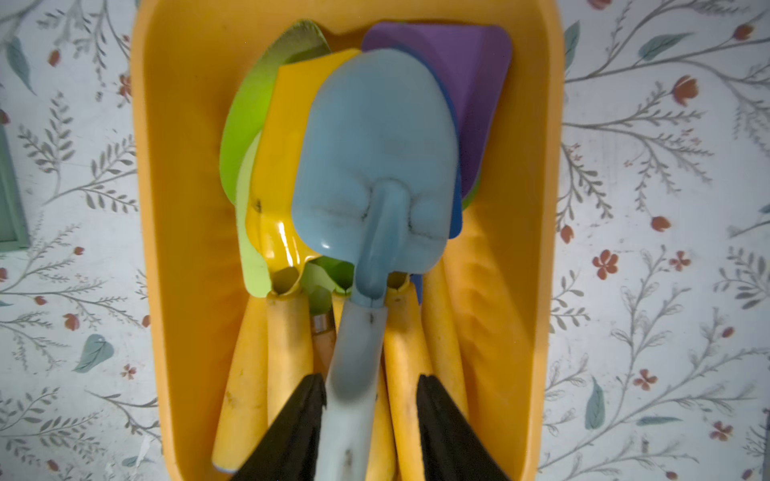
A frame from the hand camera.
The side-to-side move that centers the gripper on the storage box at (179, 174) is 9.0 cm left.
Ignoring sideways offset, the storage box at (179, 174) is ahead of the fingertips along the tool axis by 5.9 cm.
The end effector points straight at the blue shovel at (376, 150) after shifting 0.0 cm right and 6.8 cm up.
According to the wrist camera, the storage box at (179, 174) sits relative to the claw's center line at 5.6 cm up.
